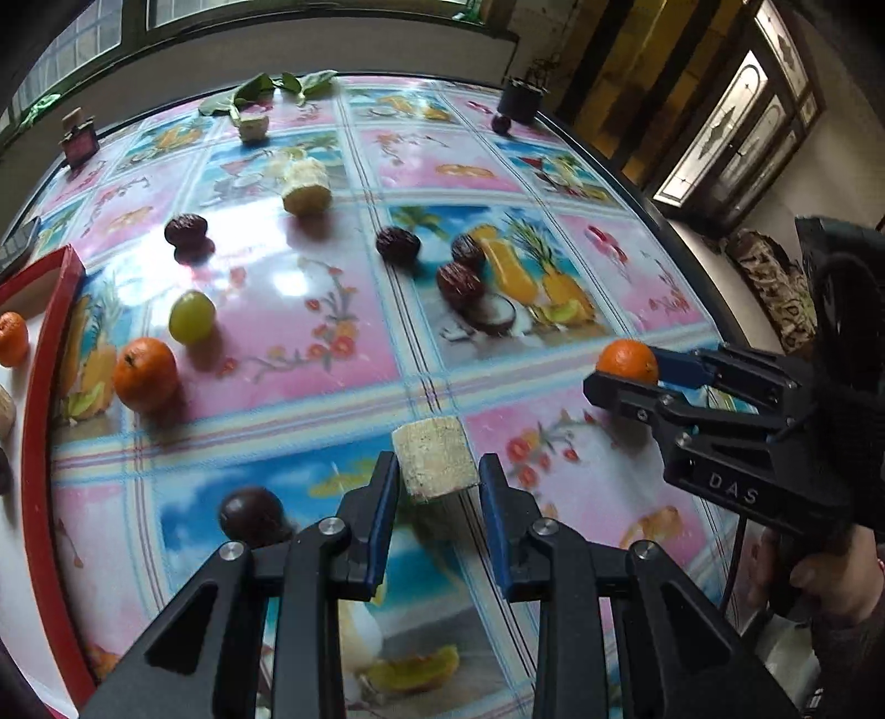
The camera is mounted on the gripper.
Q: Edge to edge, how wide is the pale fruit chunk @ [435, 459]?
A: 2.4 centimeters
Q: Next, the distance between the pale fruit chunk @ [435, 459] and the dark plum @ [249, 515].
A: 6.6 centimeters
